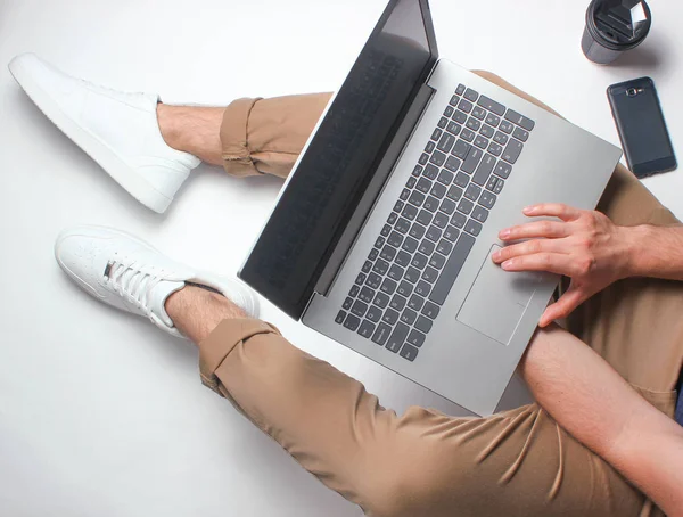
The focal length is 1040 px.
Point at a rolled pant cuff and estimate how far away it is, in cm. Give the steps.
Pixel: (238, 138)
Edge pixels: (238, 99), (238, 177)
Size in pixels = 177 - 99 = 78 px
Real size ≈ 10.8 cm
Depth = focal length · real size / size in pixels = 1040 · 10.8 / 78 = 144.0 cm
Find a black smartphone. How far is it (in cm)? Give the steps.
Pixel: (642, 126)
Edge pixels: (626, 81), (656, 173)
Size in pixels = √((656 - 626)² + (173 - 81)²) = 97 px
Real size ≈ 14.1 cm
Depth = focal length · real size / size in pixels = 1040 · 14.1 / 97 = 151.2 cm
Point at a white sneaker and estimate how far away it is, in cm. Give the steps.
Pixel: (134, 275)
Edge pixels: (55, 247), (257, 313)
Size in pixels = √((257 - 55)² + (313 - 247)²) = 213 px
Real size ≈ 30.6 cm
Depth = focal length · real size / size in pixels = 1040 · 30.6 / 213 = 149.4 cm
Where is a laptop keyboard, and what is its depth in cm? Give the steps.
Pixel: (434, 223)
Edge pixels: (372, 342), (498, 103)
Size in pixels = √((498 - 372)² + (342 - 103)²) = 270 px
Real size ≈ 34.0 cm
Depth = focal length · real size / size in pixels = 1040 · 34.0 / 270 = 131.0 cm
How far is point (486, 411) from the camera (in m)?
1.294
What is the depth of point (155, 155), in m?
1.511
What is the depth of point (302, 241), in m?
1.210
